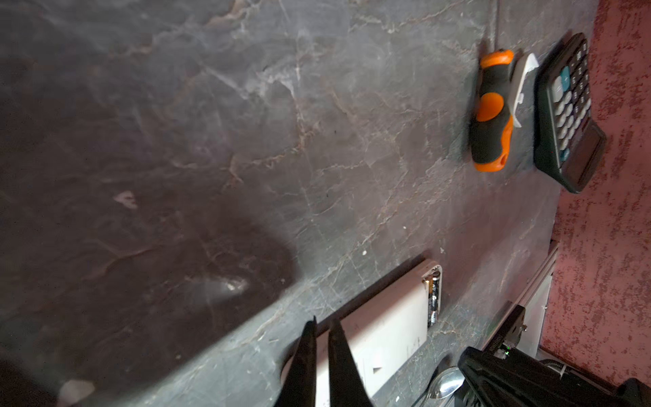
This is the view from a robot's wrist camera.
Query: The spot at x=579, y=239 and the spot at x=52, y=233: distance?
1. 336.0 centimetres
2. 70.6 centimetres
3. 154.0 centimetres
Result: 2.
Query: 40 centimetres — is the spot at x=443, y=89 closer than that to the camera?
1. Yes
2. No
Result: 1.
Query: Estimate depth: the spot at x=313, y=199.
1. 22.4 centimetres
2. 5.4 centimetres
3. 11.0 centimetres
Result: 3.
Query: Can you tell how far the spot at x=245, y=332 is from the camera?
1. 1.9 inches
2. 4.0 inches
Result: 2.
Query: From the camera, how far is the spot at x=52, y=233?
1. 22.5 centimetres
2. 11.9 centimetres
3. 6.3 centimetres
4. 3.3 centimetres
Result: 3.
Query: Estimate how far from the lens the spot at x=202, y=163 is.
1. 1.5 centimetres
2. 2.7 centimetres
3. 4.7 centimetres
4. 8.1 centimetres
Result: 4.
